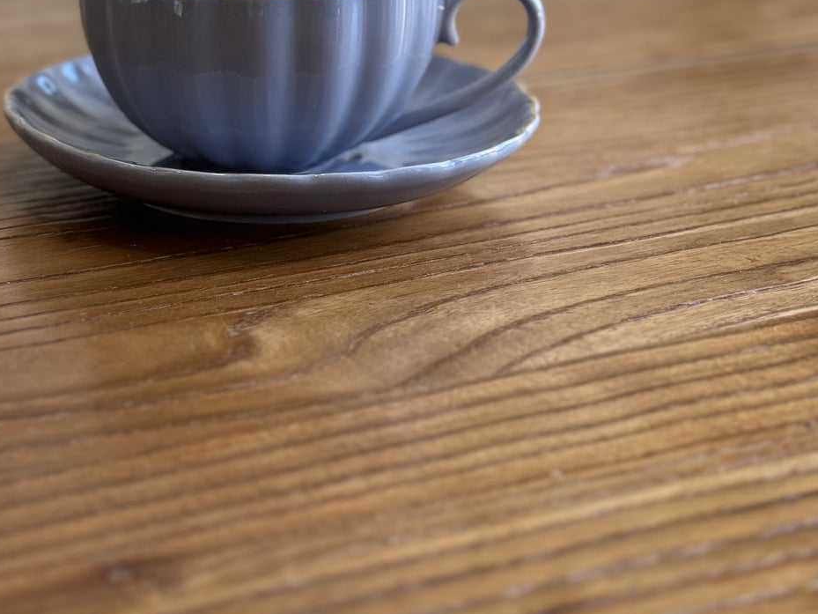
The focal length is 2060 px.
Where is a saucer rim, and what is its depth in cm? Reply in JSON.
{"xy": [274, 179], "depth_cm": 55.4}
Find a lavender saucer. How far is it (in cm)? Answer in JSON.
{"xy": [267, 198], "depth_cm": 55.8}
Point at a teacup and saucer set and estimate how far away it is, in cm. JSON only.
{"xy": [272, 76], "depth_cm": 56.4}
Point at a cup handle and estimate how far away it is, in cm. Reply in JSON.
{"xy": [453, 38], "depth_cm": 61.2}
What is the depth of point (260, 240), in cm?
57.8
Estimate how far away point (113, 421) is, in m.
0.486
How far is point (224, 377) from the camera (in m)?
0.504
